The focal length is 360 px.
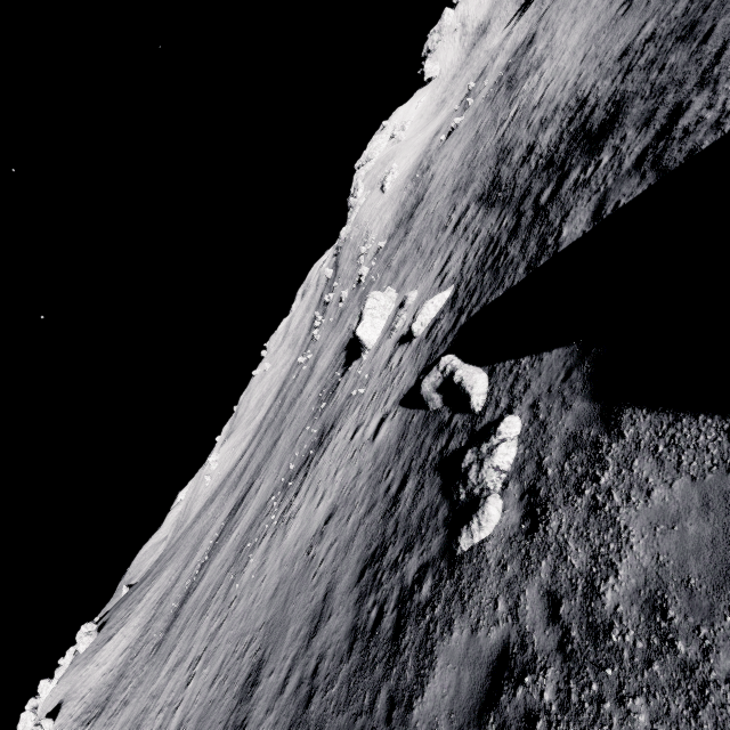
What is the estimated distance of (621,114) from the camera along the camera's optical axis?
39.7ft

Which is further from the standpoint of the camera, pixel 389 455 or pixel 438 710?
pixel 389 455

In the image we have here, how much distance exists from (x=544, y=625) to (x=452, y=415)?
20.8 feet

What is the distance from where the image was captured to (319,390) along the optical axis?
39.6 m

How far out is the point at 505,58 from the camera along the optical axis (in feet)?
192

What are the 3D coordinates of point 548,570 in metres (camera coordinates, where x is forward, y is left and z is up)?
(5.44, -2.73, -3.07)

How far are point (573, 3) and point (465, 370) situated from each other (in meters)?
42.7

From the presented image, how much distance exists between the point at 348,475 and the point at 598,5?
116ft

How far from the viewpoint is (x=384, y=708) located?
696 cm

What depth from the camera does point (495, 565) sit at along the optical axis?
21.0 feet

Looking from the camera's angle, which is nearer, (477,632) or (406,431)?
(477,632)

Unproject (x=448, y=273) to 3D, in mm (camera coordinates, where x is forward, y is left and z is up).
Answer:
(20984, -4820, 5279)

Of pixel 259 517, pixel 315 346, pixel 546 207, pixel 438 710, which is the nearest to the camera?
pixel 438 710

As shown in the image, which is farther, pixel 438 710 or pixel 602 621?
pixel 438 710

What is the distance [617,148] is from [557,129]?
8.82 meters

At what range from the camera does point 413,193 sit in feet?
221

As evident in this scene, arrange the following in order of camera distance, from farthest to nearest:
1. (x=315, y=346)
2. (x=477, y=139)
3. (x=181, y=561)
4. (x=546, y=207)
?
(x=315, y=346)
(x=181, y=561)
(x=477, y=139)
(x=546, y=207)

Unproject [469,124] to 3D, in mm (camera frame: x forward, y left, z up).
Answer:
(50938, -14565, 33507)

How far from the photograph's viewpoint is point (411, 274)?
32.0 m

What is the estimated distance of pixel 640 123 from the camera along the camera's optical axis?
34.2ft

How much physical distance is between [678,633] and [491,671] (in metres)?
2.78

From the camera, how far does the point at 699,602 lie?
3719 mm

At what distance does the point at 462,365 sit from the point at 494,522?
224 inches
